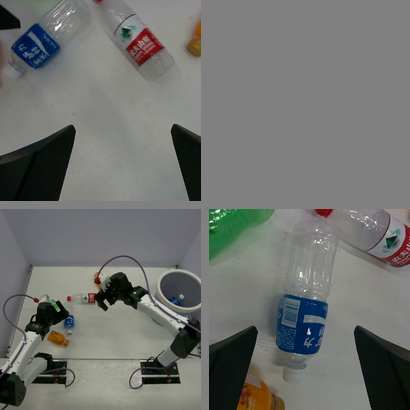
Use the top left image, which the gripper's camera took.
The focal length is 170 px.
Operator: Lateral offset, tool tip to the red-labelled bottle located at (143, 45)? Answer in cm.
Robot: Estimate: 3.6 cm to the right.
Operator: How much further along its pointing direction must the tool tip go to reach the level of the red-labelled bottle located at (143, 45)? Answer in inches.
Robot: About 7.8 in, forward only.
